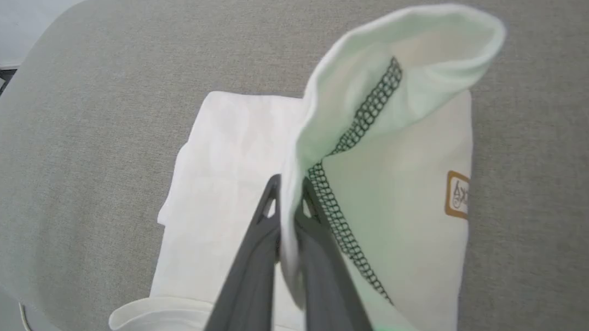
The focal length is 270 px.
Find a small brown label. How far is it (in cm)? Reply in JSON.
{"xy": [458, 196], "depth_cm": 14.6}
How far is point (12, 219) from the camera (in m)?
0.298
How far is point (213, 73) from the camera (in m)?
0.266
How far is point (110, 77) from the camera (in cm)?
31.6
